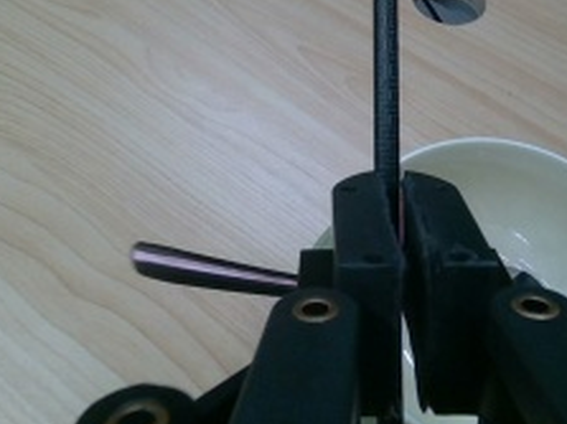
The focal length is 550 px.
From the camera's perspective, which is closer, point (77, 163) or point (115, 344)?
point (115, 344)

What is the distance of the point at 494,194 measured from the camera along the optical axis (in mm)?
228

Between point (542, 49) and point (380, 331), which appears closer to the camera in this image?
point (380, 331)

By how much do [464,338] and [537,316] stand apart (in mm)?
13

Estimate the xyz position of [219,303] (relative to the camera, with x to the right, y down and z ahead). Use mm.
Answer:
(-29, 42, 263)

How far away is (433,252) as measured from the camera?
0.080 meters

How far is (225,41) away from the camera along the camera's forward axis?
1.127 feet

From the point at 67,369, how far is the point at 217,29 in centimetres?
21.3

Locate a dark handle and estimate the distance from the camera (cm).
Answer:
[212,267], 15.3 cm

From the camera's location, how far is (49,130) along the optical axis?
315mm

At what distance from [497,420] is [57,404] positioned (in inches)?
8.57

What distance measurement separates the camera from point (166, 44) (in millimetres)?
343

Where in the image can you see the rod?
(387, 26)

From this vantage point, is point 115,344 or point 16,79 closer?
point 115,344

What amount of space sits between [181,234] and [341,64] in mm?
142

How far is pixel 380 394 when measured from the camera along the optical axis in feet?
0.266

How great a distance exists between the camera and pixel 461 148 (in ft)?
0.705

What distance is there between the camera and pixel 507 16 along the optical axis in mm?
347

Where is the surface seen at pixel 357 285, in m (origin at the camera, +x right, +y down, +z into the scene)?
(0.011, 0.010, 0.078)
